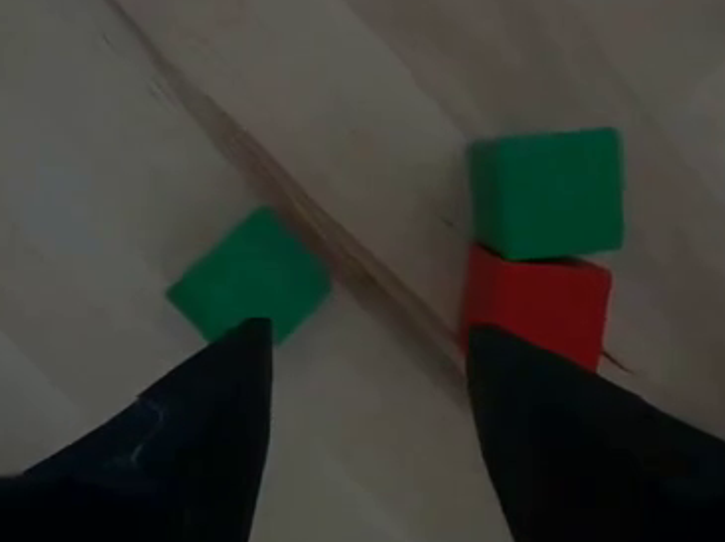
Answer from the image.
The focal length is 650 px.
Looking at the picture, would you say the green cube at (547, 193) is left or right of the small green block at (253, 276)?
[A] left [B] right
B

If we moved the red block at (533, 308) instead of the camera, which way sideways would it need to go to be horizontally centred in the photo?
[A] right [B] left
B

Toward the green cube at (547, 193), does the red block at (533, 308) need to move up or down in the image?
[A] down [B] up
B

Is the width of the small green block at (253, 276) under 70 mm?
[A] No [B] Yes
B

